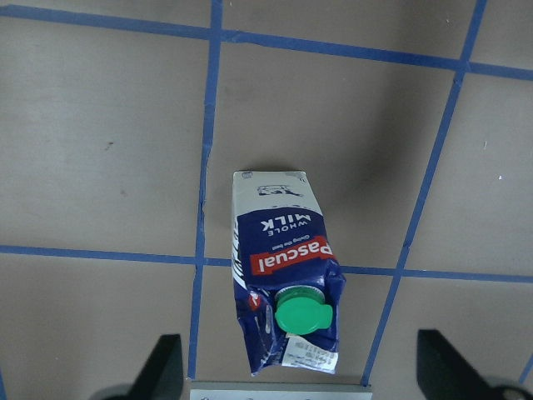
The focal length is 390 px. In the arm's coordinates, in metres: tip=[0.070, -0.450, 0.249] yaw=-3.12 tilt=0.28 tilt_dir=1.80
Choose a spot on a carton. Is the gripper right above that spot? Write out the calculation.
Carton: at (285, 267)
Spot straight below the gripper: (271, 205)
Error right in the image ≈ 0.005 m
Error up in the image ≈ -0.017 m
Image right, in the arm's axes = (cos(yaw), sin(yaw)) = (cos(-3.12), sin(-3.12)) = (-1.000, -0.022)
Image up, in the arm's axes = (-sin(yaw), cos(yaw)) = (0.022, -1.000)
Move = error right × image right + error up × image up = 0.005 × (-1.000, -0.022) + (-0.017) × (0.022, -1.000) = (-0.005, 0.017) m
Target = tip + move = (0.070, -0.450) + (-0.005, 0.017) = (0.065, -0.433) m
Length of the move = √((-0.005)² + 0.017²) = 0.018 m
Lined up (within 0.02 m)? 0.018 < 0.02, so yes
